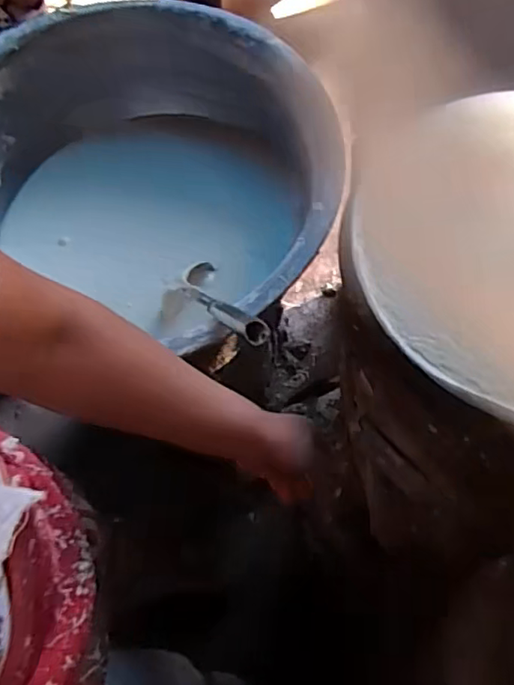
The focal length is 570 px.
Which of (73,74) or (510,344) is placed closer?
(510,344)

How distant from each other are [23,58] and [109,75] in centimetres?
11.9

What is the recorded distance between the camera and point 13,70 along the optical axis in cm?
84.0

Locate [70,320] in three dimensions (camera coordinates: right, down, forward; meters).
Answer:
(-0.122, -0.018, 0.397)

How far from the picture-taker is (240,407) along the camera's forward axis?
1.628ft

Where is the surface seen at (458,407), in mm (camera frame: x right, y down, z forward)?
(171, 52, 466)

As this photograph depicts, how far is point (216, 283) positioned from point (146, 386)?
1.305ft

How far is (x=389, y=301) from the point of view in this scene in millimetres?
482

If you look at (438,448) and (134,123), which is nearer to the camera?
(438,448)

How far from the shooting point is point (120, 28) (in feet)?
2.76

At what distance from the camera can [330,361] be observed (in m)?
1.46

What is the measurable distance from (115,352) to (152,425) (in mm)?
79

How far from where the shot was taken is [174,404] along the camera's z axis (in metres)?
0.46

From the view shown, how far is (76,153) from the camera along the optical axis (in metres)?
0.94

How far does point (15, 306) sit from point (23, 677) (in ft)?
0.97

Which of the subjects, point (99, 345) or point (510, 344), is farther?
point (510, 344)

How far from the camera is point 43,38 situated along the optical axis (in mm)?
840

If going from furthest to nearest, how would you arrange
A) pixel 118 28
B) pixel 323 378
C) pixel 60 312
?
pixel 323 378 → pixel 118 28 → pixel 60 312

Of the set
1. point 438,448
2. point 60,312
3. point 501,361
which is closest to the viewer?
point 60,312

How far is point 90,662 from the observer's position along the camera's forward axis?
28.23 inches

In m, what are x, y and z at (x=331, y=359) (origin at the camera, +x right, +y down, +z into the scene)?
(0.202, 0.037, 1.471)

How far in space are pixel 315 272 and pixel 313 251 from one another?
0.97 metres

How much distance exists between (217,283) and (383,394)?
12.21 inches
